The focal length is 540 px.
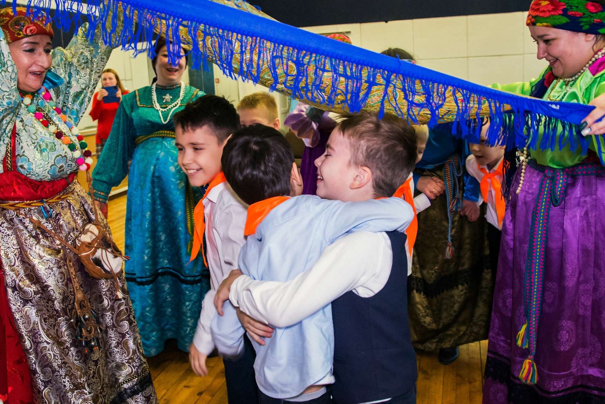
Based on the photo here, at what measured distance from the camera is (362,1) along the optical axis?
7820mm

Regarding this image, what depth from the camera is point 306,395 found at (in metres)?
1.14

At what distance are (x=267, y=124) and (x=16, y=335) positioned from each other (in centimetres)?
155

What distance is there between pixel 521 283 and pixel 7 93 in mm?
1490

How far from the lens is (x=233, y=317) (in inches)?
48.0

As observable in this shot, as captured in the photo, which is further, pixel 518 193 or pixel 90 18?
pixel 518 193

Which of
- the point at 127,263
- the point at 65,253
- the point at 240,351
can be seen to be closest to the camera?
the point at 240,351

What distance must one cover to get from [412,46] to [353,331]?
7.29 meters

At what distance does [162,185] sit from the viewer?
2.58 m

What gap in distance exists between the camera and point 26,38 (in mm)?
1495

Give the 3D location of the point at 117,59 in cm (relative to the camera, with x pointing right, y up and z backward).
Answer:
(-219, 169, -627)

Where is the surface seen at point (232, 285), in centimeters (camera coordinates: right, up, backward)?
(-15, -18, -115)

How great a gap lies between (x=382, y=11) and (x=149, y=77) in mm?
3435

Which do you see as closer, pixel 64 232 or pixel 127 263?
pixel 64 232

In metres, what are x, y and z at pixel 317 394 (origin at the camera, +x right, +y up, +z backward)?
(0.03, -0.40, -1.15)

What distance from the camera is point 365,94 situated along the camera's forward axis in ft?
3.93

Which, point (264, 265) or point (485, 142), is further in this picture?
point (485, 142)

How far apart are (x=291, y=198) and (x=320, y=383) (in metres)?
0.38

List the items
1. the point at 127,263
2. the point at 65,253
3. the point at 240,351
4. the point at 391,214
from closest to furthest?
the point at 391,214 → the point at 240,351 → the point at 65,253 → the point at 127,263

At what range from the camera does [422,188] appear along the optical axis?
2.42 metres

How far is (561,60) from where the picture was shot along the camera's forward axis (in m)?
1.55

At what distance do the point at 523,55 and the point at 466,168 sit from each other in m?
5.74

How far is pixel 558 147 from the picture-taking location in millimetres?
1411
